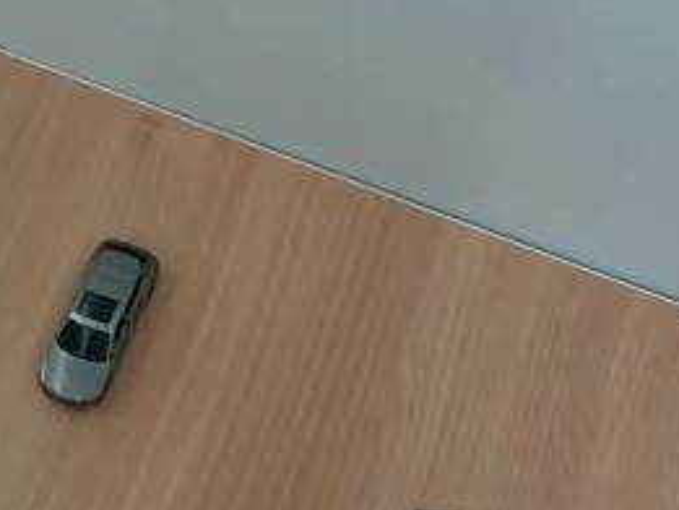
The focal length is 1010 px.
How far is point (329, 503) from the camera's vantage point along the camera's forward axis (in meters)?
0.380

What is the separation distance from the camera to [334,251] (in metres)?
0.414

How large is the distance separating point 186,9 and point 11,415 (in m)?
0.164

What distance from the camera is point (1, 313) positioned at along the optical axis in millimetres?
384

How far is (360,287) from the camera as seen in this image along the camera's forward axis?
411 mm

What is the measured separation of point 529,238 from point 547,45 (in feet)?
0.443

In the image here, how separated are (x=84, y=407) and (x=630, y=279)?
0.748ft

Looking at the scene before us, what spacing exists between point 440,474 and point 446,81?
15.1 centimetres

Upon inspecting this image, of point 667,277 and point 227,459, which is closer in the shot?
point 227,459

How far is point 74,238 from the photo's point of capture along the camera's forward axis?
0.398 metres

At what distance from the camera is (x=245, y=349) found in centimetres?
39.4

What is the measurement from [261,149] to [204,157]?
0.024 meters

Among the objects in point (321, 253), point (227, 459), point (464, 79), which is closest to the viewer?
point (464, 79)

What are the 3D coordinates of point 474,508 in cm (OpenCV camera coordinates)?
(5.1, 9.7, 38.8)

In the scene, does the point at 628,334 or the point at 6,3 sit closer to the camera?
the point at 6,3

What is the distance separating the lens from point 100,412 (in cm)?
37.7

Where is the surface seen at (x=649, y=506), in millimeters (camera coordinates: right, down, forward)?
(119, 97, 399)

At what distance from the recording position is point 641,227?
0.387 meters

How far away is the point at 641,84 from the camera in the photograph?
0.306m

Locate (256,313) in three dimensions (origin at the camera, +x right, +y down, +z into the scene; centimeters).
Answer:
(-3.4, 2.3, 40.0)

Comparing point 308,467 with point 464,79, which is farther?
point 308,467

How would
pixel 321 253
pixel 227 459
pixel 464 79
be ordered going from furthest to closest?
pixel 321 253 → pixel 227 459 → pixel 464 79
